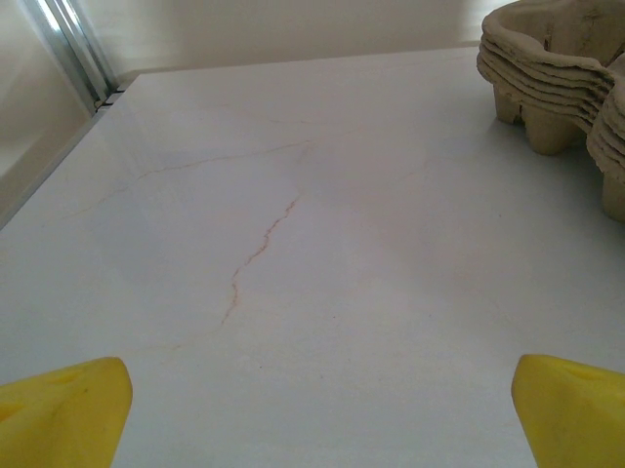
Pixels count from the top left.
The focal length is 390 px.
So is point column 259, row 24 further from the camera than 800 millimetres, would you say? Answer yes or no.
no

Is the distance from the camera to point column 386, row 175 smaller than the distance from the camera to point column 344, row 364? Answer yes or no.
no

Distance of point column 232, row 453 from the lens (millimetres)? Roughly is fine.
approximately 149 millimetres

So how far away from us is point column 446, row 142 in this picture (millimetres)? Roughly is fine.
approximately 272 millimetres

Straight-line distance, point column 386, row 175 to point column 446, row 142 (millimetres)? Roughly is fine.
approximately 56 millimetres

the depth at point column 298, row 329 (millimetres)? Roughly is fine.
approximately 184 millimetres

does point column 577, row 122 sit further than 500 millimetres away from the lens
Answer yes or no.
no

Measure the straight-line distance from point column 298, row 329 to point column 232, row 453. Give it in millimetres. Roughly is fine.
approximately 59 millimetres

